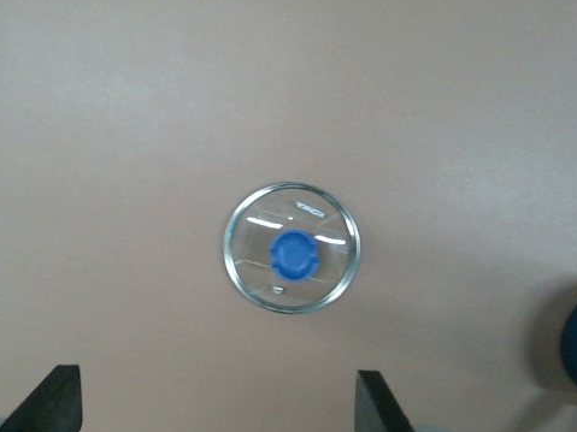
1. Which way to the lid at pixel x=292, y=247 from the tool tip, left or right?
From what I can see, right.
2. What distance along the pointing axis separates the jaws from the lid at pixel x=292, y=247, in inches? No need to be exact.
The lid at pixel x=292, y=247 is 15 in ahead.
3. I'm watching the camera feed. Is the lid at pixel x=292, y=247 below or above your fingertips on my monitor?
In the frame, the lid at pixel x=292, y=247 is above the fingertips.
